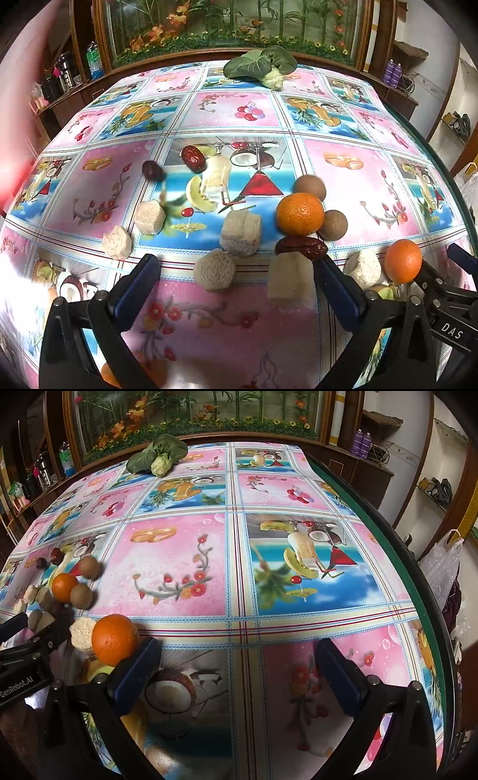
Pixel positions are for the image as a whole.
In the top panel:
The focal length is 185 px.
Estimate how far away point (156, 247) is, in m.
0.118
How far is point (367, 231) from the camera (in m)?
0.125
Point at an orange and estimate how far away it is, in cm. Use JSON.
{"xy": [300, 213], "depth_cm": 10.4}
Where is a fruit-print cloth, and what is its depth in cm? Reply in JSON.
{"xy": [233, 116], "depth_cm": 22.1}
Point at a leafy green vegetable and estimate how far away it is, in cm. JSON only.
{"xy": [263, 64], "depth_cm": 26.3}
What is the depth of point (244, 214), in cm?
10.7
